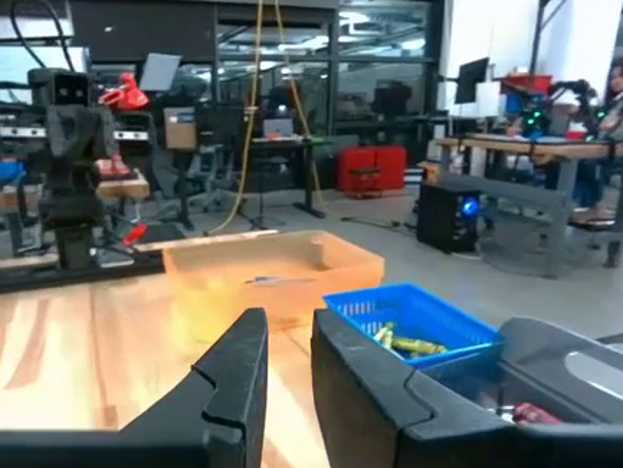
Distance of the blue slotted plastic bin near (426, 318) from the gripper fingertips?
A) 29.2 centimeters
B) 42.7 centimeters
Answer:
B
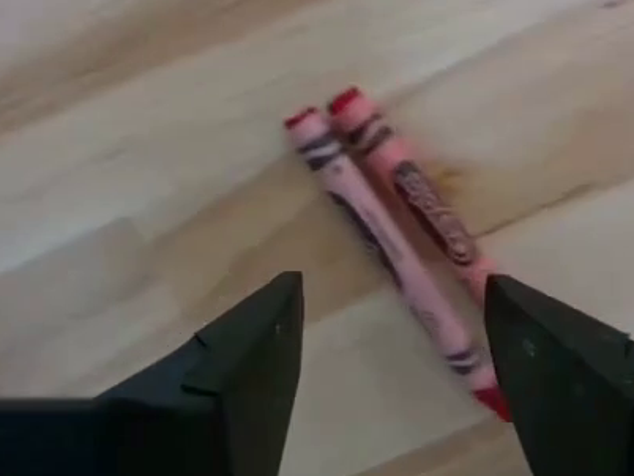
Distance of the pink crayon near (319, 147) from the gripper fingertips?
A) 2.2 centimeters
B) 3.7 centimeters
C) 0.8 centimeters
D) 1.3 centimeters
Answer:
B
